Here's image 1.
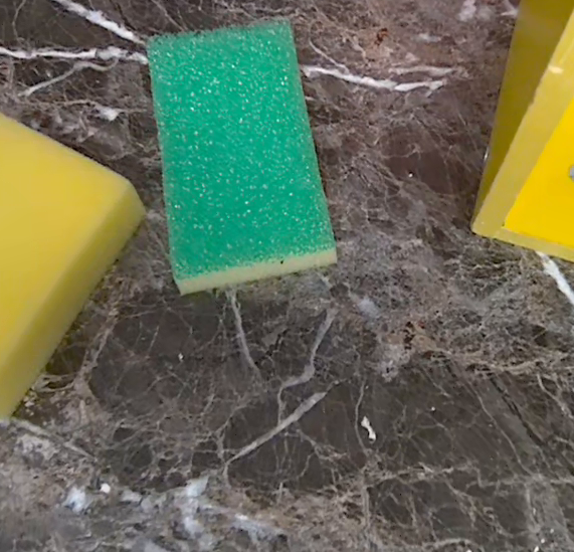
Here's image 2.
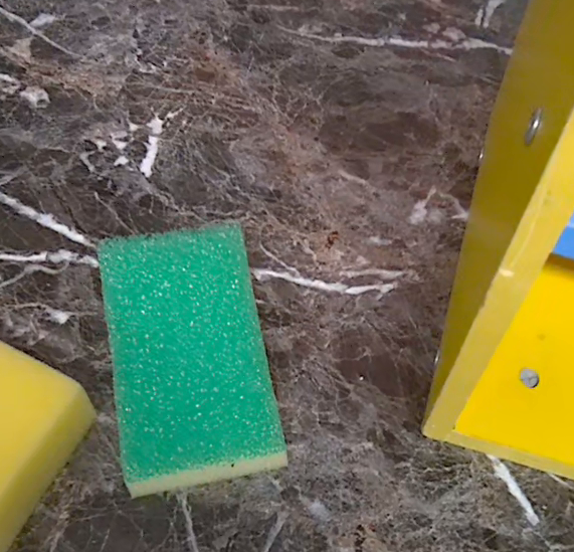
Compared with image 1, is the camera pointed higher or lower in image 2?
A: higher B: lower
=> A
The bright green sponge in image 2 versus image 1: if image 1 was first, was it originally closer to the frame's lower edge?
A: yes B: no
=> B
